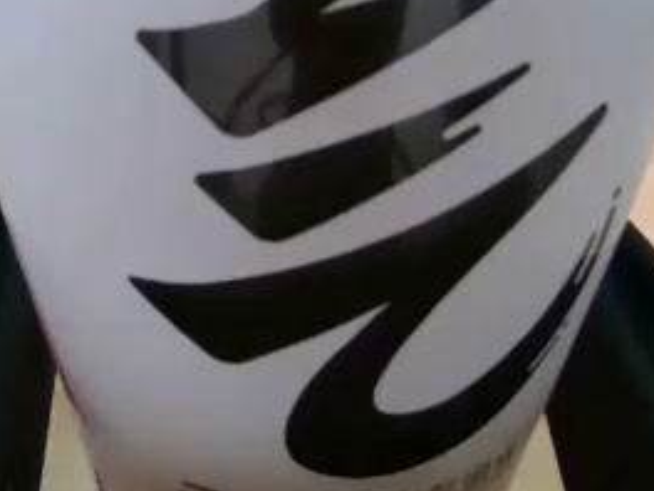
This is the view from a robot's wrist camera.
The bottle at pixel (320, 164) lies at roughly 65mm from the camera.
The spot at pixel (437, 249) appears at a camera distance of 72mm.
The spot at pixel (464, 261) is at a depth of 73mm.
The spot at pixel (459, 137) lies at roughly 66mm from the camera.
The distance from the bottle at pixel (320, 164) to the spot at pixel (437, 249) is 14mm.
